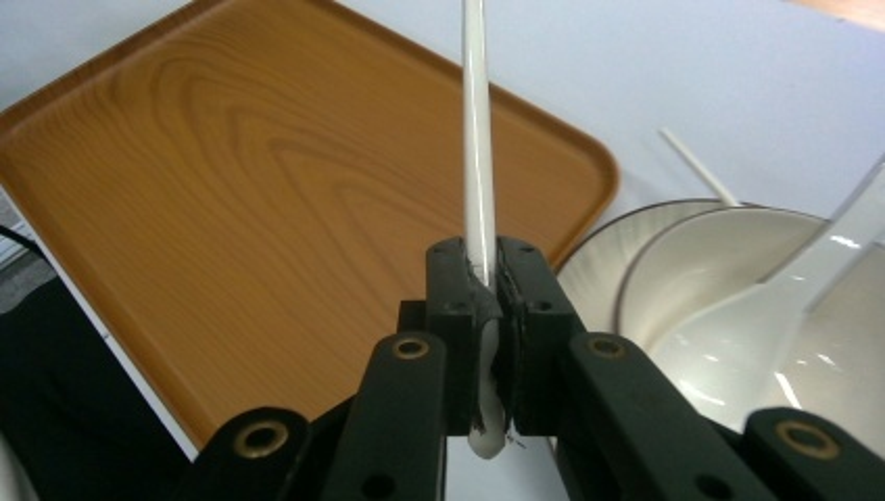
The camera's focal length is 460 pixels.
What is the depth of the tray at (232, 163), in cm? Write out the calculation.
Actual span ≈ 26.9 cm
Edge pixels: (96, 312), (442, 60)
Span in pixels = √((442 - 96)² + (312 - 60)²) = 428 px
Depth = focal length · actual span / span in pixels = 460 · 26.9 / 428 = 28.9 cm
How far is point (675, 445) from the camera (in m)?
0.051
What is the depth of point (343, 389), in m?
0.222
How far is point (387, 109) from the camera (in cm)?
31.4
